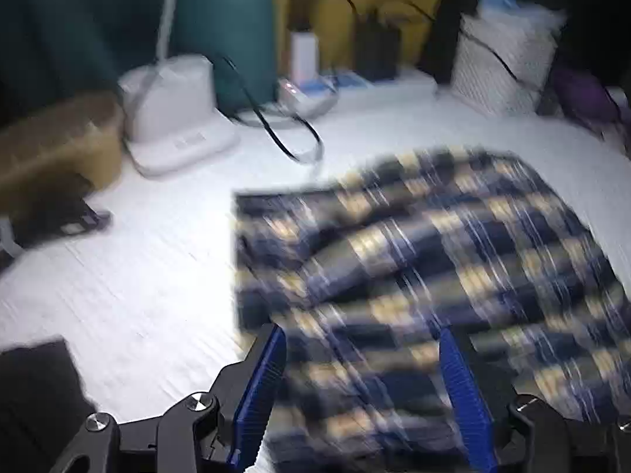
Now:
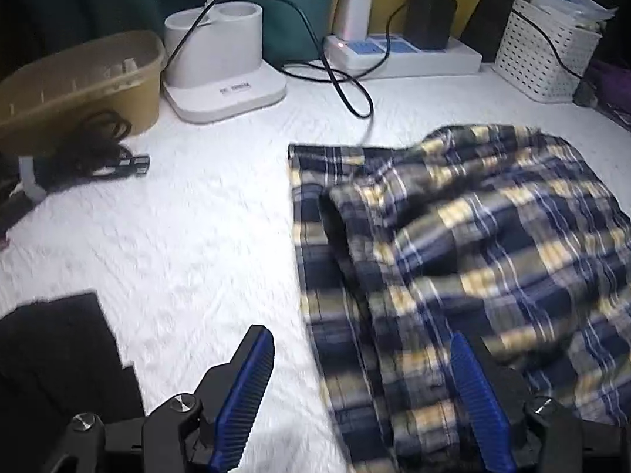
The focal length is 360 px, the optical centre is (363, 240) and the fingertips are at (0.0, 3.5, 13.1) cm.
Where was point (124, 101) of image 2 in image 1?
[86, 161]
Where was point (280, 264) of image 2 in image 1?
[223, 309]
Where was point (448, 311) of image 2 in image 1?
[356, 337]
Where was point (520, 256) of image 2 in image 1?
[440, 281]
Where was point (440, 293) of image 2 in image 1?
[346, 320]
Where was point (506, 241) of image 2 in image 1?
[425, 266]
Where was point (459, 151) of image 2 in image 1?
[381, 180]
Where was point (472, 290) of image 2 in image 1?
[382, 316]
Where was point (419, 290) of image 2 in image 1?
[325, 318]
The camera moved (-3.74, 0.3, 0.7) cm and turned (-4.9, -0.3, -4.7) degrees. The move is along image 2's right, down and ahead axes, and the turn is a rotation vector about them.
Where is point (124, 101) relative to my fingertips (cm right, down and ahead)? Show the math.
Match in image 1: (86, 161)
Lens distortion: too large to triangulate
Depth by eye ≈ 20.1 cm
Right of the camera ≈ -17.0 cm
Down from the camera ≈ -9.9 cm
Offset = (right, down, depth) - fingertips = (-17.0, -9.9, 20.1) - (0.0, 3.5, 13.1) = (-17.0, -13.4, 7.0) cm
If I closed now, would that point be between the fingertips? no
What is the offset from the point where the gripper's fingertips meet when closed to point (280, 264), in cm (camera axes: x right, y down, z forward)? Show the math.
Match in image 1: (223, 309)
Lens distortion: too large to triangulate
Depth by eye ≈ 18.9 cm
Right of the camera = (x - centre x) × depth / focal length = (280 - 363) × 18.9 / 360 = -4.4 cm
Down from the camera = (y - centre y) × depth / focal length = (264 - 240) × 18.9 / 360 = 1.3 cm
Offset = (right, down, depth) - fingertips = (-4.4, 1.3, 18.9) - (0.0, 3.5, 13.1) = (-4.4, -2.2, 5.8) cm
If I closed now, would that point be between the fingertips? no
